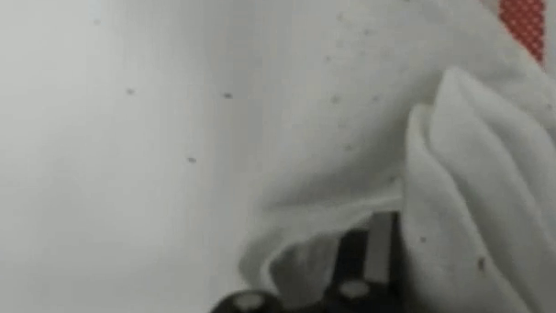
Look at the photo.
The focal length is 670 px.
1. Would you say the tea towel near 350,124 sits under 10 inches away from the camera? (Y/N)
Y
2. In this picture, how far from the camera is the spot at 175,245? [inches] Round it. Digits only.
7
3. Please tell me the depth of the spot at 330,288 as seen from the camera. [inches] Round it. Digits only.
5
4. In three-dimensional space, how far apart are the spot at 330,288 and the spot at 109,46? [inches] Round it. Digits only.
3
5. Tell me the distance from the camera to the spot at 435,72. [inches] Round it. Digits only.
6
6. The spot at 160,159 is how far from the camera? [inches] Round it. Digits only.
6
